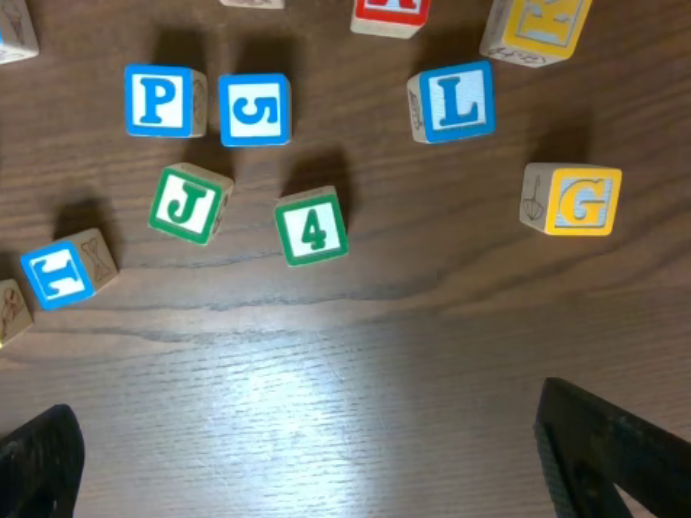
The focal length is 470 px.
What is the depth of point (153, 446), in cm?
29.4
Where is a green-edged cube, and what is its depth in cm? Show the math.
Pixel: (192, 195)
Edge pixels: (156, 191), (222, 213)
Apparent size = sqrt((222 - 156)^2 + (213 - 191)^2) = 70 px
Real size: about 3.2 cm
Distance = focal length * real size / apparent size = 470 * 3.2 / 70 = 21.5 cm
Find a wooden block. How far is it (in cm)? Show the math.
Pixel: (569, 196)
Edge pixels: (567, 235), (573, 164)
Apparent size = sqrt((573 - 567)^2 + (235 - 164)^2) = 71 px
Real size: about 3.2 cm
Distance = focal length * real size / apparent size = 470 * 3.2 / 71 = 21.2 cm
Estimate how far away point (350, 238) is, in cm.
25.1
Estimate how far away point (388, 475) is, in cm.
29.0
